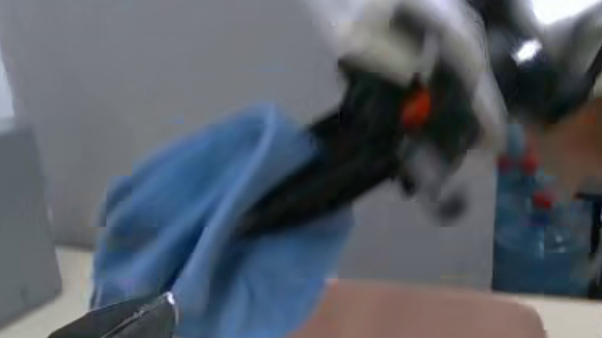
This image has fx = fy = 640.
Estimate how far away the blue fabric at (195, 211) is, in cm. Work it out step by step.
Real span ≈ 9.2 cm
Endpoints: (118, 180), (334, 268)
Span in the image = √((334 - 118)² + (268 - 180)²) = 233 px
Depth = focal length · real span / span in the image = 640 · 9.2 / 233 = 25.3 cm
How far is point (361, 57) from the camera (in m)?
0.23
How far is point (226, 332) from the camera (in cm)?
25.3
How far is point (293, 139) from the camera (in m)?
0.24
